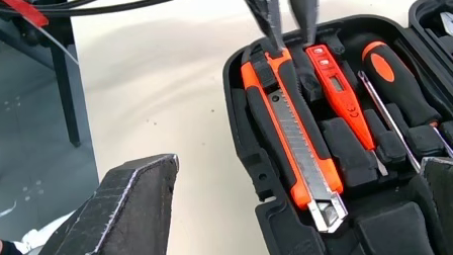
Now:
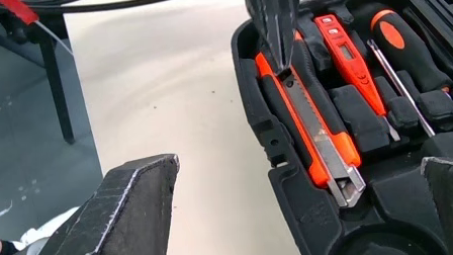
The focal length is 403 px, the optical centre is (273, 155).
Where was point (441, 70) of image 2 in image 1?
[430, 104]
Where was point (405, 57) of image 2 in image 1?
[395, 90]
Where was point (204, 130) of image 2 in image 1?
[196, 158]
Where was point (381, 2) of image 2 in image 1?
[373, 33]
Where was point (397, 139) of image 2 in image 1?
[385, 174]
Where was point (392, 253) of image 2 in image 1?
out of view
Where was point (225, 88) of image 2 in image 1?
[218, 116]
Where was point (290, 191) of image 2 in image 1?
[277, 227]
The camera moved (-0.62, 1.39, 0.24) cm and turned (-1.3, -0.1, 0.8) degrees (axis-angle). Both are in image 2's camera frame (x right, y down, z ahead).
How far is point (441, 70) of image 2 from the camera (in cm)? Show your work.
Match in image 1: (430, 104)
Lens distortion: small
Corrected for the turn = (430, 104) rotated by (1.3, 0.1, -0.8) degrees = (431, 92)
Disparity in y = 92 − 70 = 22 px
Pixels from centre = 92 − 155 = -63 px
Depth = (focal length × move down − pixels from centre × move ahead) / disparity = (403 × 1.39 − (-63) × 0.24) / 22 = (560.17 − (-15.12)) / 22 = 575.29 / 22 = 26.1 cm
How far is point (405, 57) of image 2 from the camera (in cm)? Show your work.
Match in image 1: (395, 90)
Lens distortion: small
Corrected for the turn = (395, 90) rotated by (1.3, 0.1, -0.8) degrees = (395, 79)
Disparity in y = 79 − 57 = 22 px
Pixels from centre = 79 − 155 = -76 px
Depth = (focal length × move down − pixels from centre × move ahead) / disparity = (403 × 1.39 − (-76) × 0.24) / 22 = (560.17 − (-18.24)) / 22 = 578.41 / 22 = 26.3 cm
